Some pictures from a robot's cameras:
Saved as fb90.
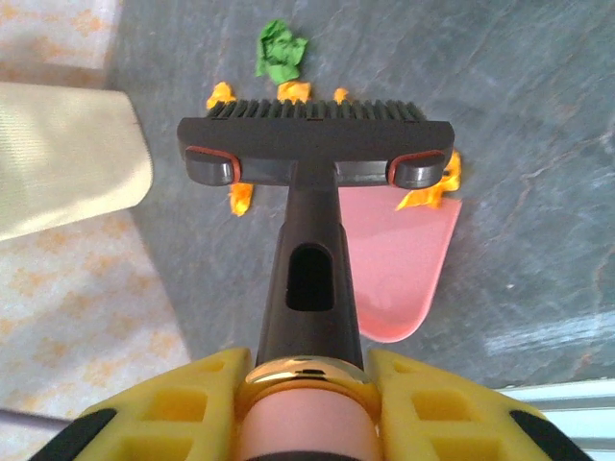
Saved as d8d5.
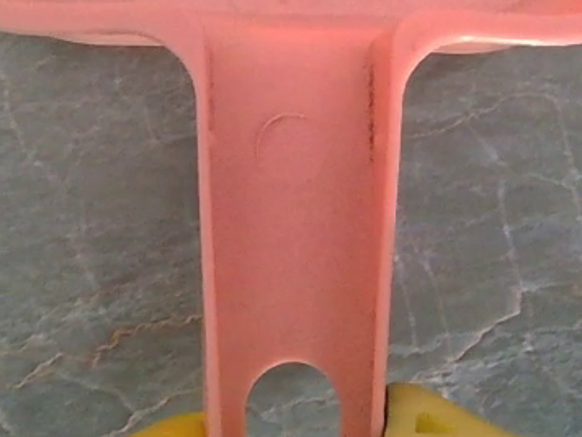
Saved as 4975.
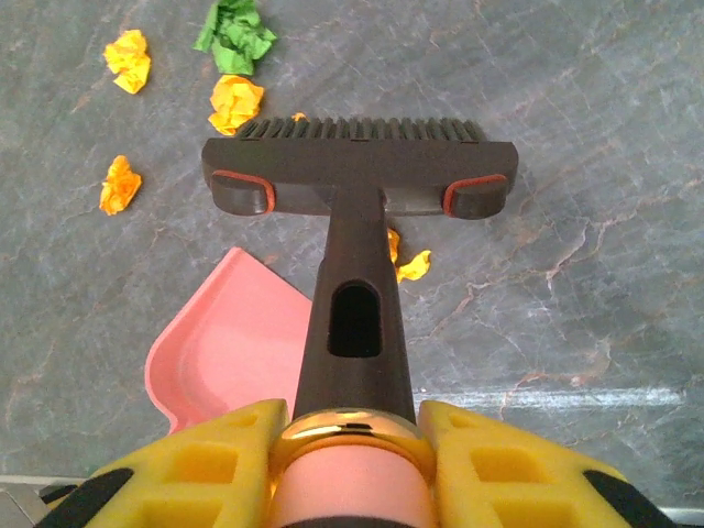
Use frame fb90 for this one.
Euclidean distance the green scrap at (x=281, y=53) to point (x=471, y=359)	0.33 m
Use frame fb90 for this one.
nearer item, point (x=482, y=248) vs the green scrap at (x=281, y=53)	Point (x=482, y=248)
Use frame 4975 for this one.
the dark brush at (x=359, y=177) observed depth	0.18 m
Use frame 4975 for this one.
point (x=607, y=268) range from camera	0.24 m
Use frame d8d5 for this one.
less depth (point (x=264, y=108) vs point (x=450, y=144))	Point (x=264, y=108)
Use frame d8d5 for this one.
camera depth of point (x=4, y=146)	0.11 m
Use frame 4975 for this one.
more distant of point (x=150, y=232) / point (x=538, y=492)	Point (x=150, y=232)
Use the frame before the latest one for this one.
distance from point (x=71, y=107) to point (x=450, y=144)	0.07 m
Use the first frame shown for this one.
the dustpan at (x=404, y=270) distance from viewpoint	0.33 m
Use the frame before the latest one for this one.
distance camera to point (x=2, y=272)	0.12 m
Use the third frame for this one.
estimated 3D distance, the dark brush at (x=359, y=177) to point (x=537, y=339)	0.16 m
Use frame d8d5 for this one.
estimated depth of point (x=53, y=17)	0.08 m
